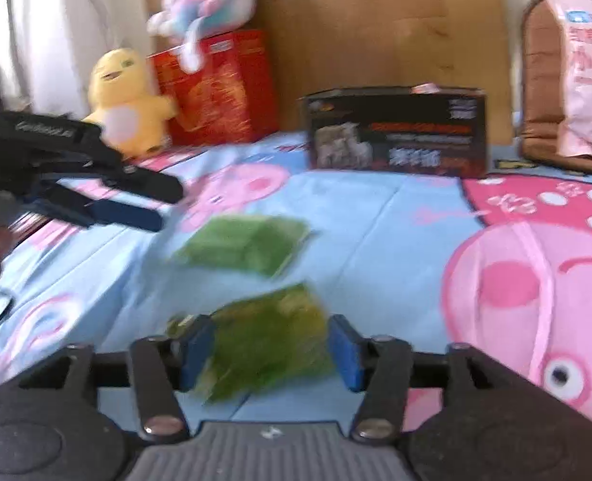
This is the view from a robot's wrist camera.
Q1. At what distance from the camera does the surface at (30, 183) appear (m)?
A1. 0.142 m, roughly.

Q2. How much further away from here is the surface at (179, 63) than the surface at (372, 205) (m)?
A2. 0.255 m behind.

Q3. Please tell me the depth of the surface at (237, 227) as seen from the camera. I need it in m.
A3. The depth is 0.261 m.

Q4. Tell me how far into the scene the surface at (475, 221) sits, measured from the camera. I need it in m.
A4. Estimated at 0.249 m.

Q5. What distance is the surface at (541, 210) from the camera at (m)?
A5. Somewhere near 0.246 m.

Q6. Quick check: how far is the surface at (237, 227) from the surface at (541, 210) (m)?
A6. Somewhere around 0.249 m.

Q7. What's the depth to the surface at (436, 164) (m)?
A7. Approximately 0.332 m.

